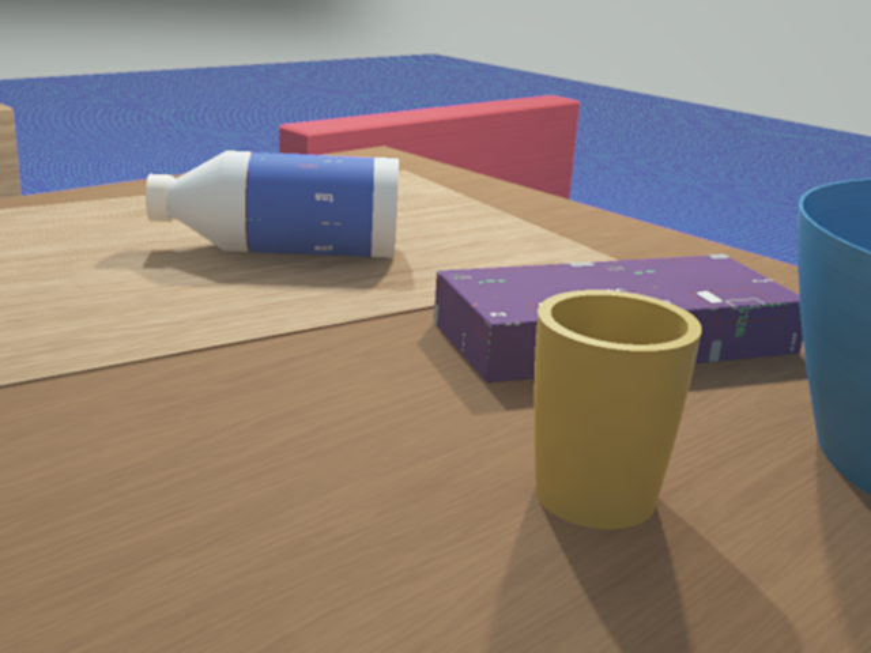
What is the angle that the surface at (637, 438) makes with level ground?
Around 85°.
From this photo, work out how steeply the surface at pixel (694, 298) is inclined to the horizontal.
Around 0°.
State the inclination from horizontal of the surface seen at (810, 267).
Around 79°.
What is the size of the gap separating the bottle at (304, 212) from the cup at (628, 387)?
Around 248 millimeters.
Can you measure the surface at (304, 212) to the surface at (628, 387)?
Around 325 millimeters.
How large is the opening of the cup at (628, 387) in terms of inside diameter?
Around 52 millimeters.
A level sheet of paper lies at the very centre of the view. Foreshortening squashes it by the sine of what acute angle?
Around 22°.
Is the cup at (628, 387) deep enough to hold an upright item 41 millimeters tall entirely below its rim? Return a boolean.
True
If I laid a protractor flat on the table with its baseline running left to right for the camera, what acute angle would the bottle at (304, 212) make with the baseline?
Around 3°.
